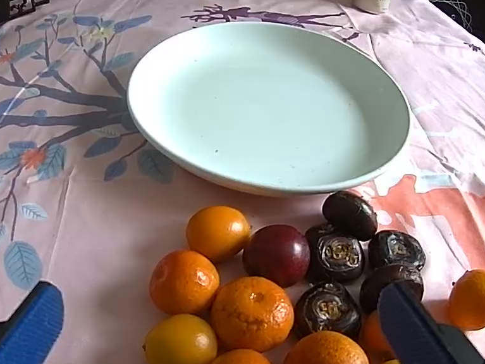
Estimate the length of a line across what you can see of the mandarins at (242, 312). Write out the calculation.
Actual size ~ 4.5 cm
Endpoints: (210, 310), (294, 317)
Size in pixels = sqrt((294 - 210)**2 + (317 - 310)**2) = 84 px
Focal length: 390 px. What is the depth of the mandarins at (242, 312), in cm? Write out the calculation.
Distance from the camera = focal length * actual size / size in pixels = 390 * 4.5 / 84 = 20.9 cm
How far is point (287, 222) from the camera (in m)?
0.273
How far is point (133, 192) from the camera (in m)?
0.290
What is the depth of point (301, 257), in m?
0.223
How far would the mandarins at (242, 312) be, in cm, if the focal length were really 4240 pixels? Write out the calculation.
Distance from the camera = focal length * actual size / size in pixels = 4240 * 4.5 / 84 = 227.1 cm
